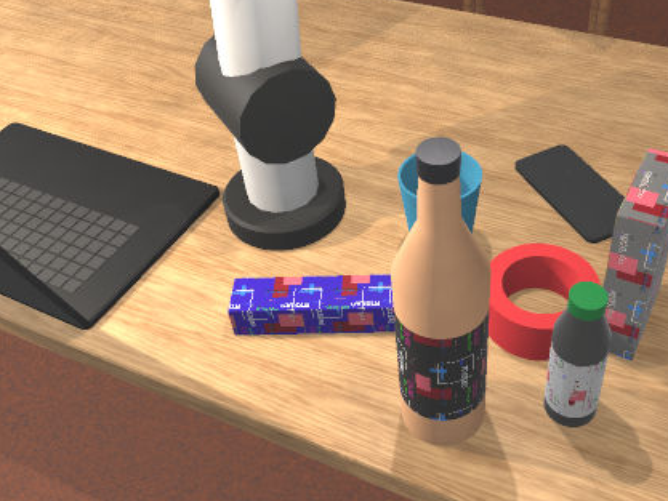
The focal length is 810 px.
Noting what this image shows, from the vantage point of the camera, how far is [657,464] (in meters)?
0.681

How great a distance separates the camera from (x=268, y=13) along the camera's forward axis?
2.439 feet

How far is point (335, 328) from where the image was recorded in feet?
2.674

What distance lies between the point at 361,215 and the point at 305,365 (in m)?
0.219

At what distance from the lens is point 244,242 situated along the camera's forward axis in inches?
36.33

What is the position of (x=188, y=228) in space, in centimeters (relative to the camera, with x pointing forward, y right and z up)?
(95.2, -16.8, 2.6)

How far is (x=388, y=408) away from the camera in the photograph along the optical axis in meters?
0.751

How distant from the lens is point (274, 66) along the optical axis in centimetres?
77.8

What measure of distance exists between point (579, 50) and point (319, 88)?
51.8 centimetres

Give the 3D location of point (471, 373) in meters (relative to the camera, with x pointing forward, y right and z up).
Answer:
(0.653, 0.112, -0.100)

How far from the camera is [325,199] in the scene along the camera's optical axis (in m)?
0.915

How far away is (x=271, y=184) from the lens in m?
0.879

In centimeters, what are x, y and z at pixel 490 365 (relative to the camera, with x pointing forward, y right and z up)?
(77.2, 15.1, -11.0)

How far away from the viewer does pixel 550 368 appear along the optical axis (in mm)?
688
